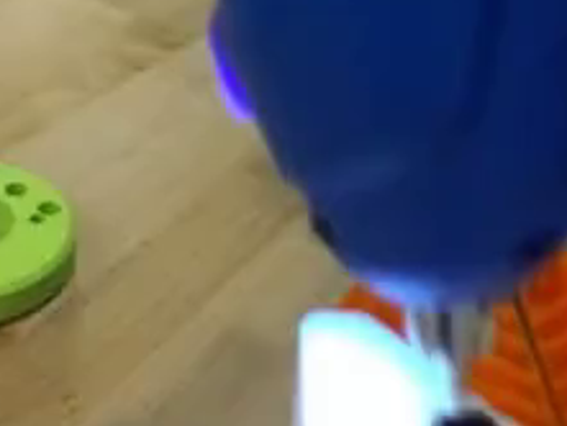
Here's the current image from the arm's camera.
Input: Along the viewing direction, how far away is point (24, 419)? Roughly is fine. Write numbers in words.
Output: Thirty-four centimetres.
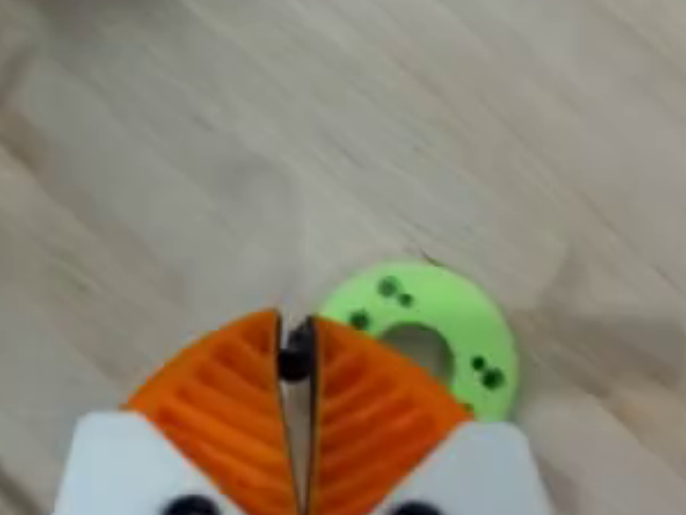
Input: Along the viewing direction, how far away is point (23, 33)? Roughly is fine. Write numbers in words.
Output: Thirty-eight centimetres.
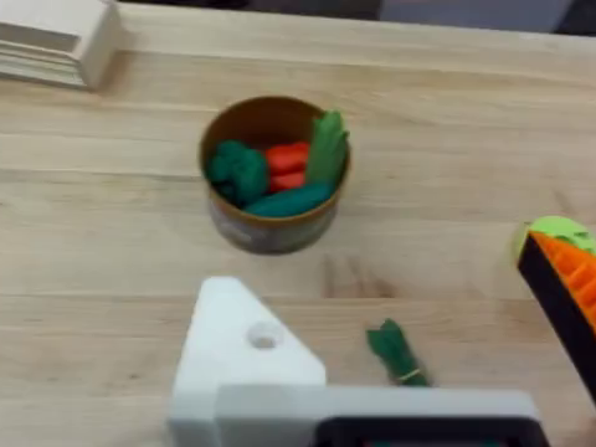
Input: Along the viewing direction, how far away is point (94, 422)? Roughly is fine. Write numbers in words.
Output: Forty centimetres.
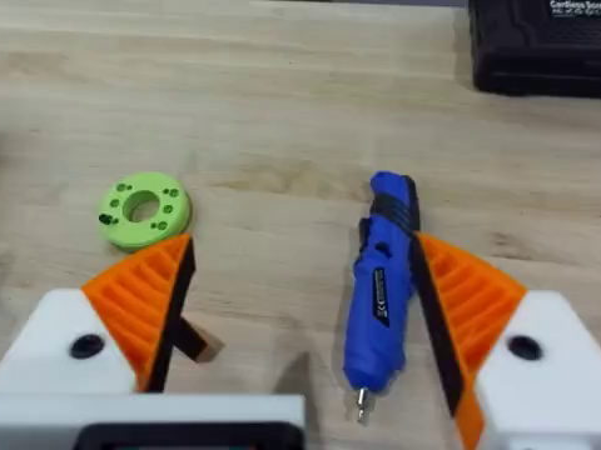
Input: Along the viewing direction, how far away is the blue screwdriver near (382, 288)? Roughly is fine. Write numbers in words.
Output: Thirty-eight centimetres.
